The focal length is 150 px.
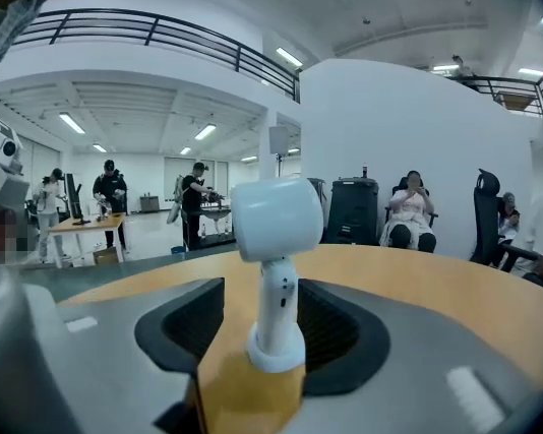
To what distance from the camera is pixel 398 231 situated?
138.2 centimetres

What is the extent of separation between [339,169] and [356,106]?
3.564 ft

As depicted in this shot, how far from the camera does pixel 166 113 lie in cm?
236.5

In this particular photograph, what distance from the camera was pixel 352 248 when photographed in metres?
0.434

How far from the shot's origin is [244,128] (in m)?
3.504

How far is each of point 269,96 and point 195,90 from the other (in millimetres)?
1239

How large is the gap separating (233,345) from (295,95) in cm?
398.5

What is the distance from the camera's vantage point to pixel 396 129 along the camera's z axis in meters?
1.638

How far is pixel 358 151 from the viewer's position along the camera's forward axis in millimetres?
2092

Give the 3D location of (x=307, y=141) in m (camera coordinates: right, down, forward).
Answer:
(0.707, -1.437, 2.731)

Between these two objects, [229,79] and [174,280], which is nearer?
[174,280]

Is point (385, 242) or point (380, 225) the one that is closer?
point (385, 242)

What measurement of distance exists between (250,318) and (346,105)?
3.011 m

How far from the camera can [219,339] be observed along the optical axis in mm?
154

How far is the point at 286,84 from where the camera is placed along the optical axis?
8.695 ft

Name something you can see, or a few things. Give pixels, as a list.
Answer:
- small white plastic fan (274, 255)

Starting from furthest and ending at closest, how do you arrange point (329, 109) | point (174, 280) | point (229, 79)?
point (329, 109) > point (229, 79) > point (174, 280)

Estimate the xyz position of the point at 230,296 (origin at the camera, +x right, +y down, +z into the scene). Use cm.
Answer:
(-6.6, 13.1, 23.5)
